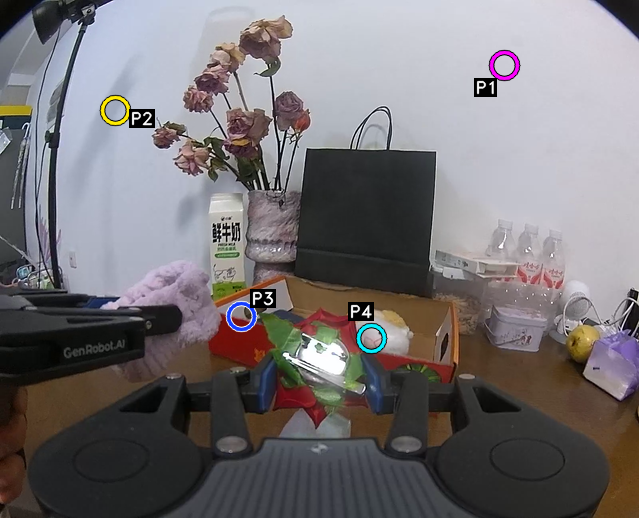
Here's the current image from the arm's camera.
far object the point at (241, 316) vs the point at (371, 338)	The point at (241, 316).
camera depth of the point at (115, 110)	83.0 cm.
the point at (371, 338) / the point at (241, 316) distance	21.5 cm.
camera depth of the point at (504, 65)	42.1 cm.
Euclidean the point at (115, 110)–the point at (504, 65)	133.7 cm.
